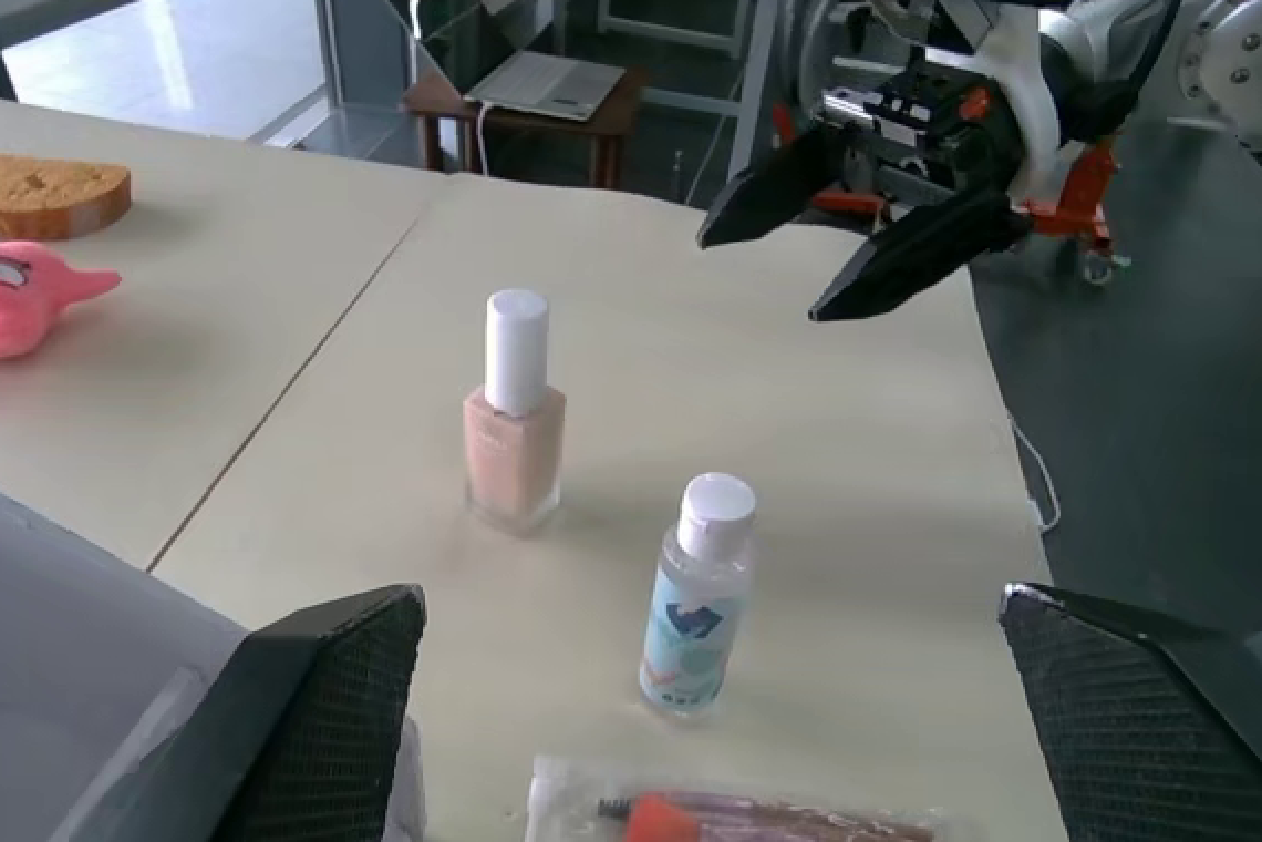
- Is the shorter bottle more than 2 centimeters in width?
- Yes
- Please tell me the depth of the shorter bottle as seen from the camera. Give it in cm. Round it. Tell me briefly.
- Maybe 29 centimeters.
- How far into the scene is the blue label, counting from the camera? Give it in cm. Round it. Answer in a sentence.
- That's 30 centimeters.
